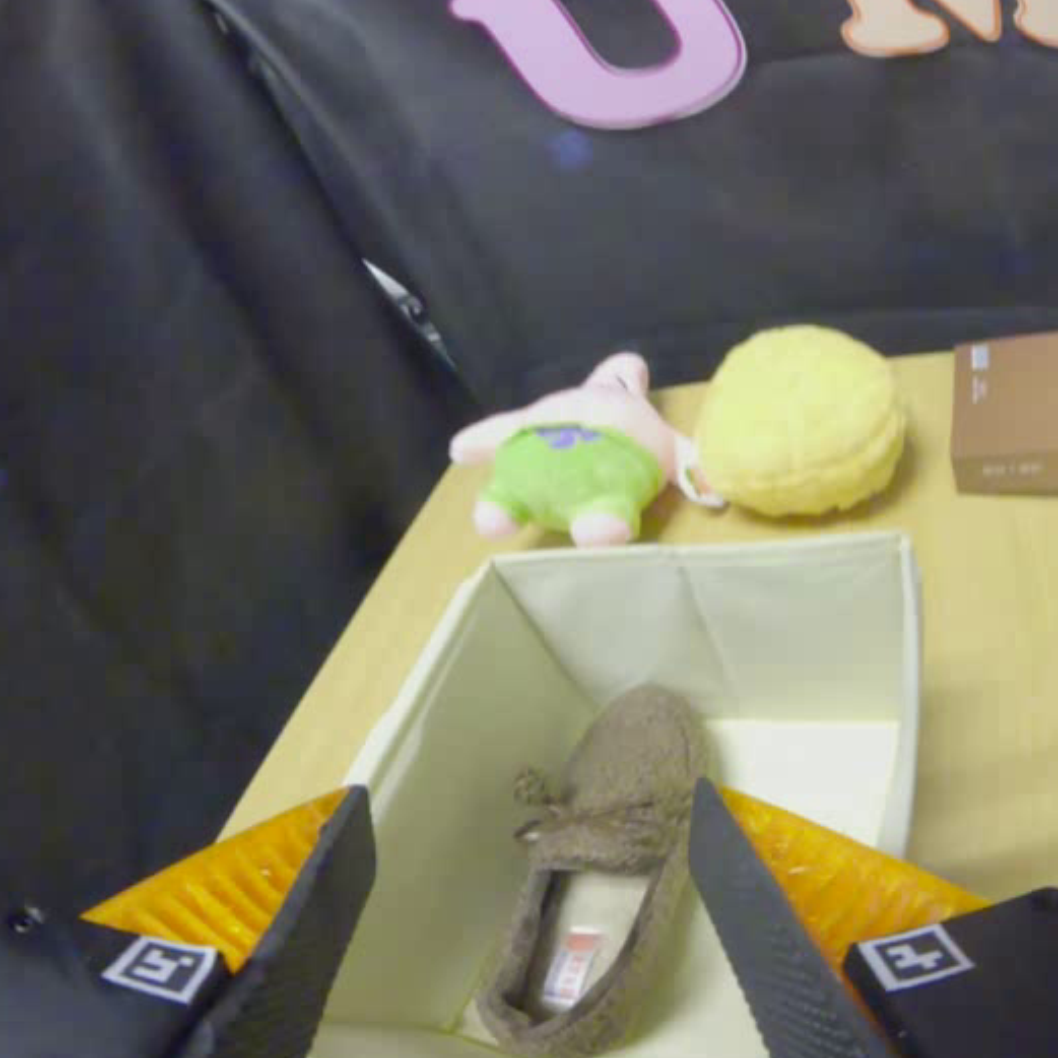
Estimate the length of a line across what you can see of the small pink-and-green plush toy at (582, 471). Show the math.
Actual size ~ 18.9 cm
Endpoints: (475, 524), (673, 427)
Apparent size = sqrt((673 - 475)**2 + (524 - 427)**2) = 220 px
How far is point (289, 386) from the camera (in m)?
0.703
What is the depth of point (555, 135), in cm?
66.2
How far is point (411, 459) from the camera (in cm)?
85.6
